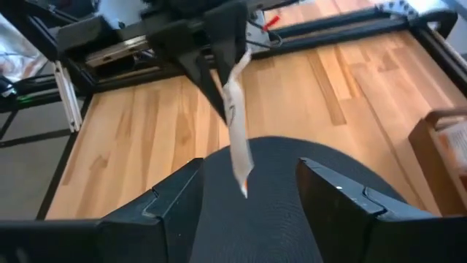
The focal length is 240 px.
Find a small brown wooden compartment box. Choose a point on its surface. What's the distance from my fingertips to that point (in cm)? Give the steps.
Where the fingertips would meet: at (256, 171), depth ≈ 10.9 cm
Small brown wooden compartment box: at (443, 179), depth ≈ 28.8 cm
Forward = object depth - fingertip depth = 28.8 - 10.9 = 17.9 cm
Right of the fingertips ≈ 24.6 cm
Down from the fingertips ≈ 4.1 cm
Straight-line distance = √(forward² + right² + down²) = √(17.9² + 24.6² + 4.1²) = 30.7 cm
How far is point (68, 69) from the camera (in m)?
0.519
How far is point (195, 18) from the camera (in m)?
0.167
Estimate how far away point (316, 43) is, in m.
0.506
